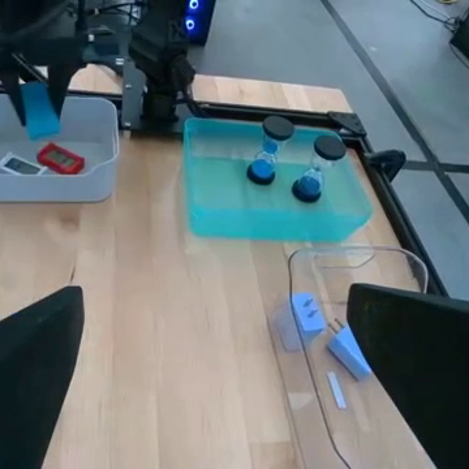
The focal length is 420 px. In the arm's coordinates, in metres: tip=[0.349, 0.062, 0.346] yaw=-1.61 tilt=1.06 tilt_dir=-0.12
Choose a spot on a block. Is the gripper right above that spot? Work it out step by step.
Block: at (39, 110)
Where the gripper would land: below the picture
Error right in the picture ≈ -0.145 m
Error up in the picture ≈ 0.354 m
Picture right, in the arm's axes = (cos(yaw), sin(yaw)) = (cos(-1.61), sin(-1.61)) = (-0.039, -0.999)
Picture up, in the arm's axes = (-sin(yaw), cos(yaw)) = (0.999, -0.039)
Move = error right * picture right + error up * picture up = -0.145 * (-0.039, -0.999) + 0.354 * (0.999, -0.039) = (0.359, 0.131) m
Target = tip + move = (0.349, 0.062) + (0.359, 0.131) = (0.708, 0.193) m
Distance to move = sqrt(0.359^2 + 0.131^2) = 0.382 m
Lined up (within 0.02 m)? 0.382 >= 0.02, so no
